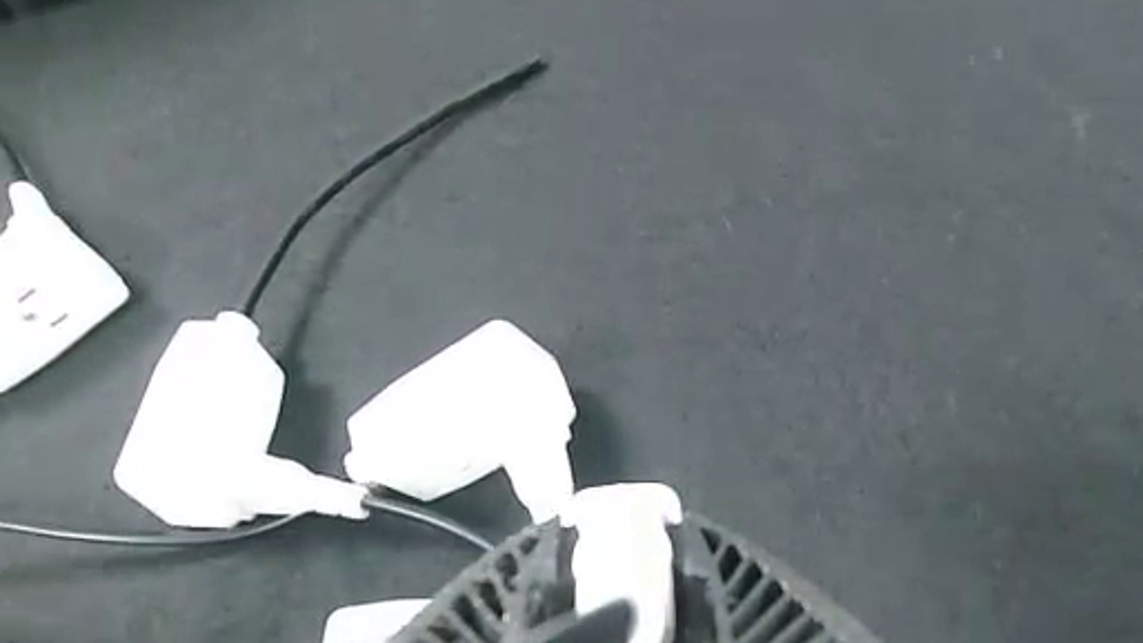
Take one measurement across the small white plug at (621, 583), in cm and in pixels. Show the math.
Physical size ~ 1.2 cm
Edge pixels: (573, 590), (672, 576)
Apparent size = sqrt((672 - 573)**2 + (590 - 576)**2) = 100 px
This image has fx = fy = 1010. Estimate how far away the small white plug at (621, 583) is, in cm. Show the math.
Depth = focal length * physical size / apparent size = 1010 * 1.2 / 100 = 12.1 cm
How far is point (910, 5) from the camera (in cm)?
30.1
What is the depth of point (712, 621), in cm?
11.2
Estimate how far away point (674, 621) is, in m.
0.119
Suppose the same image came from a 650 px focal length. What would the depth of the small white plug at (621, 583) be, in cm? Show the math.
Depth = focal length * physical size / apparent size = 650 * 1.2 / 100 = 7.8 cm
